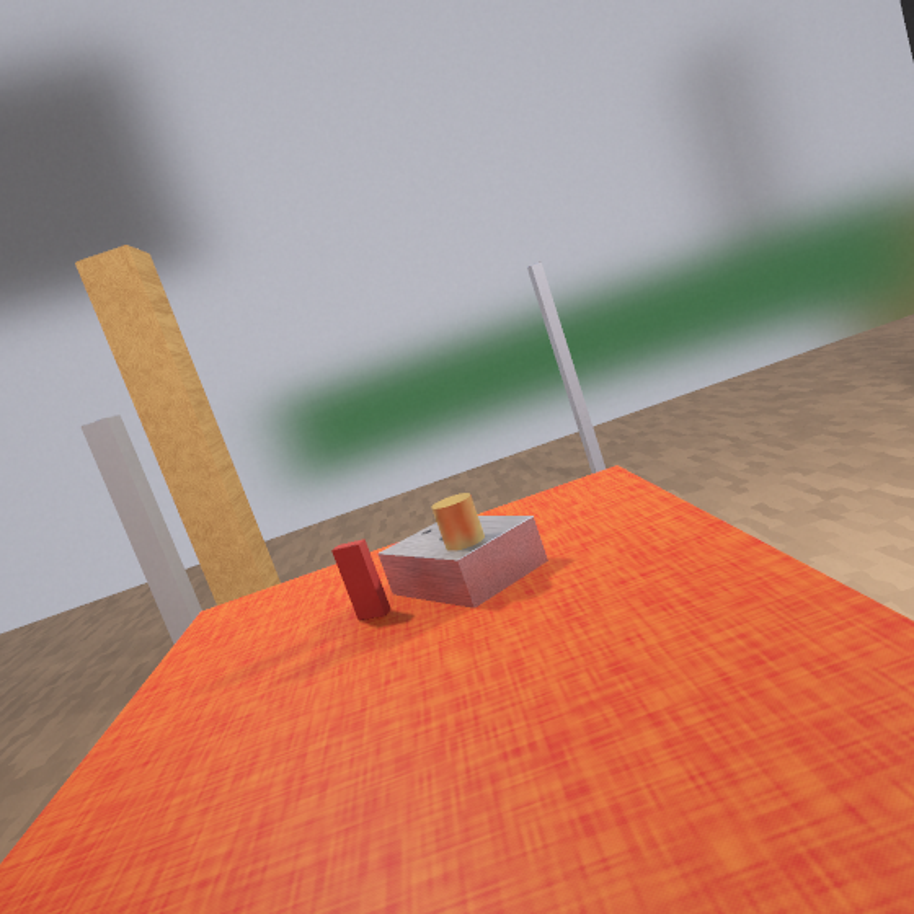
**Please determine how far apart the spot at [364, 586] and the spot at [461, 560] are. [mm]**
116 millimetres

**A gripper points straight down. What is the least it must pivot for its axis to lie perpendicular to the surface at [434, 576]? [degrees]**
90 deg

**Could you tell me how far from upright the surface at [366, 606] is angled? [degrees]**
0 deg

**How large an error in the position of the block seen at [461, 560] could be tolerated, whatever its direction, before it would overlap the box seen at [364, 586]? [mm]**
26 millimetres

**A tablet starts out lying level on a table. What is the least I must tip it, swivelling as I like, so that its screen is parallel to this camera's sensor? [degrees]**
81 deg

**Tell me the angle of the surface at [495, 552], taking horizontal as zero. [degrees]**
90 deg

